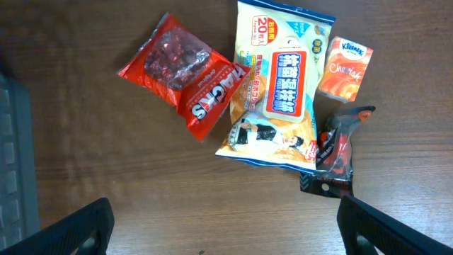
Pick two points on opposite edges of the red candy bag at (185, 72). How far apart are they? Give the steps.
True span ≈ 13.8 cm
Edge pixels: (146, 41), (226, 106)
Span in pixels = √((226 - 146)² + (106 - 41)²) = 103 px
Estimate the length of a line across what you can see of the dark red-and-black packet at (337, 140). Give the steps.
True span ≈ 12.0 cm
Edge pixels: (323, 195), (346, 109)
Span in pixels = √((346 - 323)² + (195 - 109)²) = 89 px
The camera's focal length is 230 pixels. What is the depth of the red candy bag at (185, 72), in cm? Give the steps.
Depth = focal length · true span / span in pixels = 230 · 13.8 / 103 = 30.8 cm
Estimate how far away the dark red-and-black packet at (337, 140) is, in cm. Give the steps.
Depth = focal length · true span / span in pixels = 230 · 12.0 / 89 = 31.0 cm
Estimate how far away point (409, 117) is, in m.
0.33
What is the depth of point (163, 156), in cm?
33.6
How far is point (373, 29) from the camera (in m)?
0.33
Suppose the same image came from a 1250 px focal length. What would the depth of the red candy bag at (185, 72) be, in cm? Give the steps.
Depth = focal length · true span / span in pixels = 1250 · 13.8 / 103 = 167.5 cm
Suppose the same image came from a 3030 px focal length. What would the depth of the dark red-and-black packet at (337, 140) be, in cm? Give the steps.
Depth = focal length · true span / span in pixels = 3030 · 12.0 / 89 = 408.5 cm
